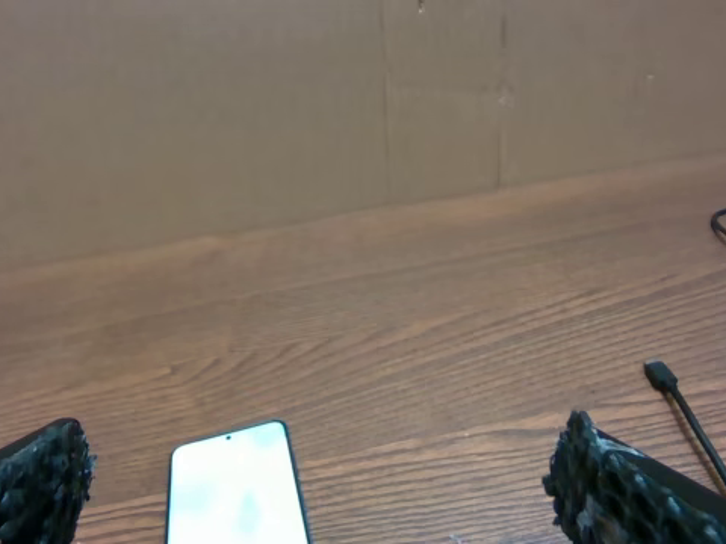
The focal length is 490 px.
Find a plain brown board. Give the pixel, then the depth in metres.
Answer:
(147, 123), 0.541 metres

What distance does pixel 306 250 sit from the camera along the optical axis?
0.55 meters

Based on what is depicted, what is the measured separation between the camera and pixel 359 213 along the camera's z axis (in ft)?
2.05

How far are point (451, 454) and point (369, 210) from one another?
384 mm

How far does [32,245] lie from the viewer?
0.57m

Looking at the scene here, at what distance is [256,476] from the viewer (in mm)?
280

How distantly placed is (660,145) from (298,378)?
602 millimetres

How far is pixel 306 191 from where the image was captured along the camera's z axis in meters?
0.61

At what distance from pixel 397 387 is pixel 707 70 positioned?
60.9cm

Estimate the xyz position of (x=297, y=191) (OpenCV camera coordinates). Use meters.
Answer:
(-0.083, -0.101, 0.611)

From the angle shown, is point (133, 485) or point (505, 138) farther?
point (505, 138)

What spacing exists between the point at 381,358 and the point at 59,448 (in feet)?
1.00

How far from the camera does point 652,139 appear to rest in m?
0.68

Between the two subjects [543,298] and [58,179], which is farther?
[58,179]

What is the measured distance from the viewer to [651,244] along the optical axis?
497 mm

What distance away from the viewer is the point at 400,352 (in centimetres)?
38.2

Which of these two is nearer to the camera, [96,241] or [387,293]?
[387,293]

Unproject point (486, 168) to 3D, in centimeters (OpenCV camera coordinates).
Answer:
(15.8, -13.4, 64.8)
